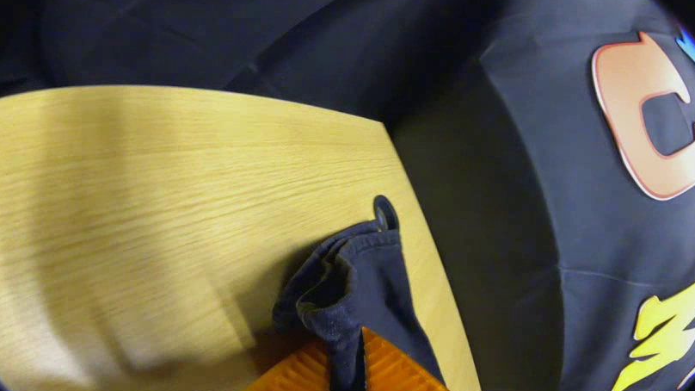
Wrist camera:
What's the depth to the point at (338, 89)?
442 millimetres
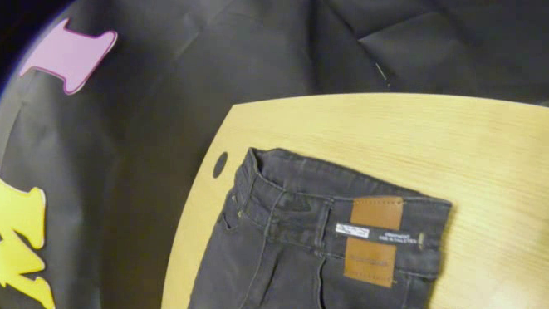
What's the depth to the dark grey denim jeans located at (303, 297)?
178 millimetres
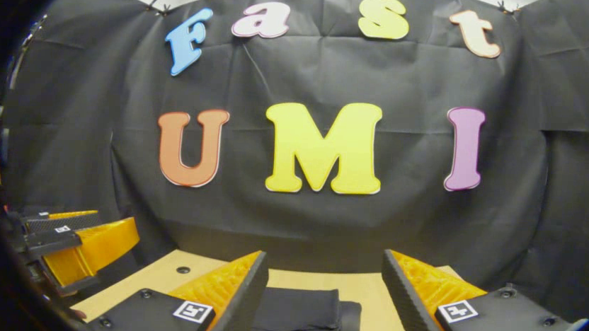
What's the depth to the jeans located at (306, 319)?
441 millimetres
